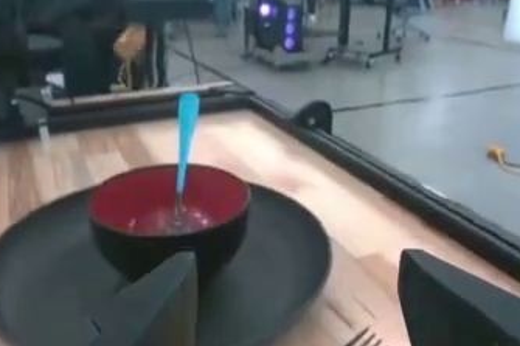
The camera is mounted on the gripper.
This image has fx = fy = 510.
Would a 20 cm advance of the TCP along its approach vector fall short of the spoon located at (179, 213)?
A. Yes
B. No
A

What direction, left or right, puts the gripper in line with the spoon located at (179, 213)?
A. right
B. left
B

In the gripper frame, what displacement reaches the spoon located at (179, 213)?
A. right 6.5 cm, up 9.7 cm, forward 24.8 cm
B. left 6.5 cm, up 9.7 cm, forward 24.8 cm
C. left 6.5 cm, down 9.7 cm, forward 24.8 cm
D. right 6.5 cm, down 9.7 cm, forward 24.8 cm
C

